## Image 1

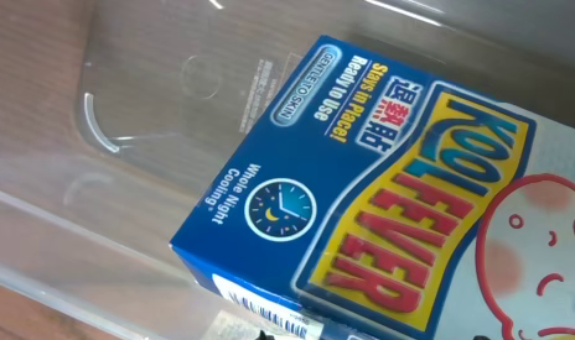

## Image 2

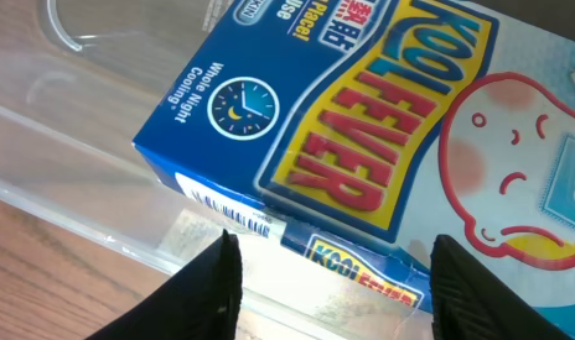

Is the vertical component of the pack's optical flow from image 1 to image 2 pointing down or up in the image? up
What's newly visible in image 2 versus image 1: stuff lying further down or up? down
